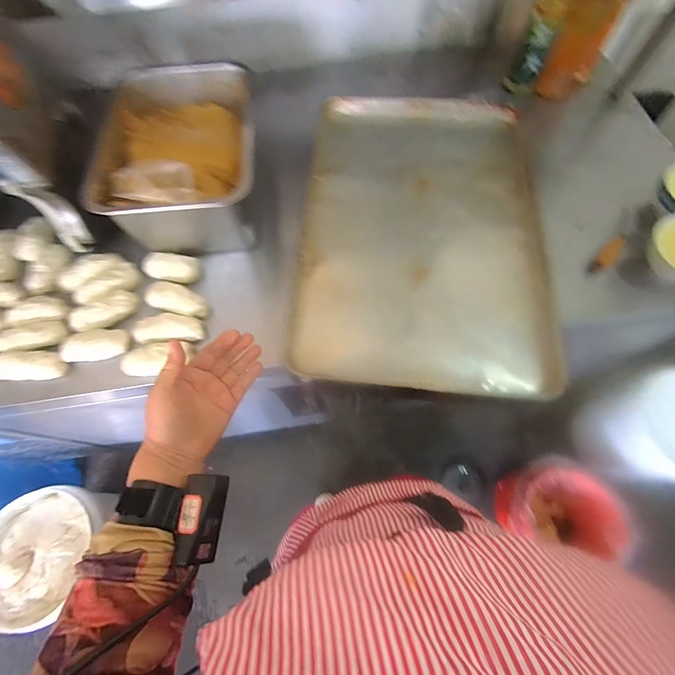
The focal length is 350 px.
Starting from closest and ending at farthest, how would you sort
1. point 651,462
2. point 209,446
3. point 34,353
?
point 209,446, point 34,353, point 651,462

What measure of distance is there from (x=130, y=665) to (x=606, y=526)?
1.244 metres

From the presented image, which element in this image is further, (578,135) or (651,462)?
(651,462)

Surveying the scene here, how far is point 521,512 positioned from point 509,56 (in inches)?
47.88

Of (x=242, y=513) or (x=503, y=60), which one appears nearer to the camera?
(x=503, y=60)

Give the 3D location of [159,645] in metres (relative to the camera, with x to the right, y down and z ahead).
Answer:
(-0.138, 0.239, 0.272)

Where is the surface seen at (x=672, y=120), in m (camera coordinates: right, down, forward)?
(1.071, -0.693, 1.123)

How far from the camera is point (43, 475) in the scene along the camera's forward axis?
1.112 meters

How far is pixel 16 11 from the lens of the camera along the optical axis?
1.977ft

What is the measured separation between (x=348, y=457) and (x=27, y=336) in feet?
3.315

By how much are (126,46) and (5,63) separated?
0.498 m

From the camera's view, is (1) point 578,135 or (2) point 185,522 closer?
(2) point 185,522

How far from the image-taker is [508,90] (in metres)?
0.839

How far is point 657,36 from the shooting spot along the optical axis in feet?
2.294

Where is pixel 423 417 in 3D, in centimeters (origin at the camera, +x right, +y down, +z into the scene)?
(32.0, 29.9, 130.6)

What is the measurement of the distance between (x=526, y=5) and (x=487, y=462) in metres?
1.282

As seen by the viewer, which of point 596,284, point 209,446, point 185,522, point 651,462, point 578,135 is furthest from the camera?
point 651,462

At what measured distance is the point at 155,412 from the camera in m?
0.330

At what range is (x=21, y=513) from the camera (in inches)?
36.96

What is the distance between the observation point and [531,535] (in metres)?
0.969

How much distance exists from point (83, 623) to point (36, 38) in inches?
42.82

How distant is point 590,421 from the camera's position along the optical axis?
118.8 centimetres

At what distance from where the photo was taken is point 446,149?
0.680 m
